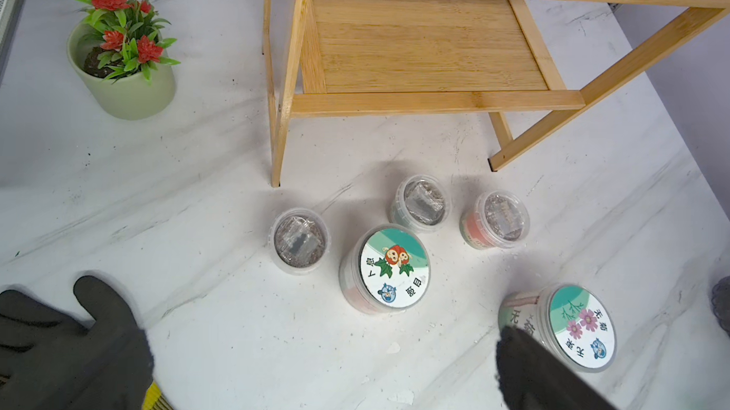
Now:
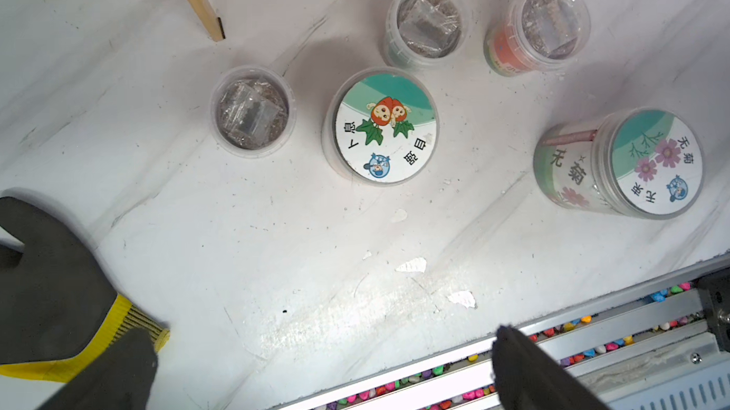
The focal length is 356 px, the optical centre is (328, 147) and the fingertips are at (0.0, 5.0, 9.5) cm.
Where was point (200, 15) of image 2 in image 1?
[276, 170]
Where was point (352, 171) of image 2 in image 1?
[368, 294]
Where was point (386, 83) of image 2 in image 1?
[396, 235]
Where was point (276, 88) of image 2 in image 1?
[318, 226]
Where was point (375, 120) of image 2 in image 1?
[387, 259]
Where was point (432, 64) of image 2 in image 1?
[425, 228]
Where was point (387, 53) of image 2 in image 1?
[393, 216]
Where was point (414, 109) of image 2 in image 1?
[414, 257]
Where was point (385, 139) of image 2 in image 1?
[393, 274]
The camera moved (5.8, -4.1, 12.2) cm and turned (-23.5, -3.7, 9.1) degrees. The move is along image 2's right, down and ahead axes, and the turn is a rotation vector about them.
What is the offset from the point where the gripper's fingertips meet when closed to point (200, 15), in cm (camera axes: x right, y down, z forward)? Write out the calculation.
Match in image 1: (276, 170)
Lens distortion: small
Corrected for the turn = (276, 170) rotated by (23.5, 3.7, -9.1) degrees = (290, 27)
Disparity in x = 290 - 200 = 90 px
Pixels from centre = 290 - 328 = -38 px
Depth = (focal length × move right - pixels from centre × move ahead) / disparity = (356 × 5.8 - (-38) × 12.2) / 90 = (2064.8 - (-463.6)) / 90 = 2528.4 / 90 = 28.1 cm
Right of the camera ≈ -10.0 cm
Down from the camera ≈ -9.7 cm
Offset = (right, down, depth) - fingertips = (-10.0, -9.7, 28.1) - (0.0, 5.0, 9.5) = (-10.0, -14.7, 18.6) cm
If I closed now, would that point be between the fingertips? no
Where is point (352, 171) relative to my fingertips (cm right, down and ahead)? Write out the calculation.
Match in image 1: (368, 294)
Lens distortion: small
Corrected for the turn = (368, 294) rotated by (23.5, 3.7, -9.1) degrees = (398, 132)
Disparity in x = 398 - 352 = 46 px
Pixels from centre = 398 - 328 = 70 px
Depth = (focal length × move right - pixels from centre × move ahead) / disparity = (356 × 5.8 - 70 × 12.2) / 46 = (2064.8 - 854) / 46 = 1210.8 / 46 = 26.3 cm
Right of the camera ≈ 1.8 cm
Down from the camera ≈ 1.6 cm
Offset = (right, down, depth) - fingertips = (1.8, 1.6, 26.3) - (0.0, 5.0, 9.5) = (1.8, -3.4, 16.8) cm
If I closed now, would that point be between the fingertips? no
